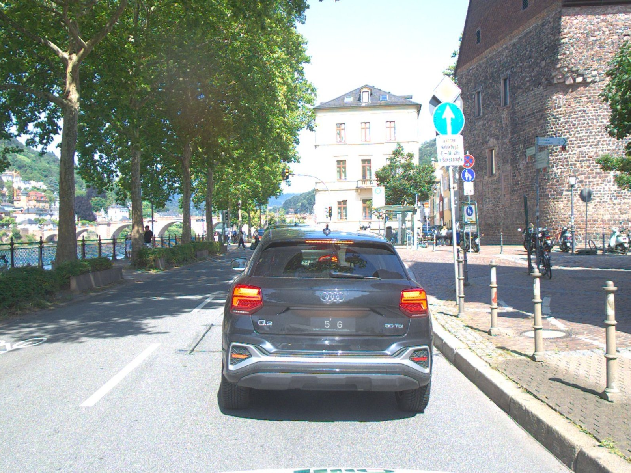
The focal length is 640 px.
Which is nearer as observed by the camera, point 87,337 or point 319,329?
point 319,329

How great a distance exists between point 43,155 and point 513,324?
26644mm

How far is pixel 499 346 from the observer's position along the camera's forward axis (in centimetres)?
737

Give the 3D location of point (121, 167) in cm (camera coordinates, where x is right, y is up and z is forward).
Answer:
(-1140, 386, 3727)

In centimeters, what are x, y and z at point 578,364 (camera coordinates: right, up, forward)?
(257, -120, 625)

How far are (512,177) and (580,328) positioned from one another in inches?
1540

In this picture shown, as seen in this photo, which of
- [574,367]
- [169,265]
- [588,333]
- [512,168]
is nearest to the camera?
[574,367]

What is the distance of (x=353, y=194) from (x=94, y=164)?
3620 cm

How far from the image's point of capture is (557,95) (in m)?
40.0

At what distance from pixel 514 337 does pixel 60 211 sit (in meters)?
14.8

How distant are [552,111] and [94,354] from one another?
1490 inches

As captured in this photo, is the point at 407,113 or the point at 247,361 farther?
the point at 407,113

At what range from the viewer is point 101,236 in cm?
3236

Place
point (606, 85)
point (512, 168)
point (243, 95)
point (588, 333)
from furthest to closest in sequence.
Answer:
point (512, 168)
point (243, 95)
point (606, 85)
point (588, 333)

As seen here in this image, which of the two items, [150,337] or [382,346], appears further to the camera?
[150,337]

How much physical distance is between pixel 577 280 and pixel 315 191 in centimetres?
5485

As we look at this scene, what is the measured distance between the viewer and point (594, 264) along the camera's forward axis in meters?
21.3

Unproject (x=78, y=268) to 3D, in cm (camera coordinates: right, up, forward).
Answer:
(-635, -82, 1703)

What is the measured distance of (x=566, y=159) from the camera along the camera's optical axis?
39.6m

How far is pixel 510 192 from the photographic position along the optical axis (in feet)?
150

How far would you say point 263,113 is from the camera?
33.6 m

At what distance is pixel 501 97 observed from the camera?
1847 inches

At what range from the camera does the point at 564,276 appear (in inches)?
665
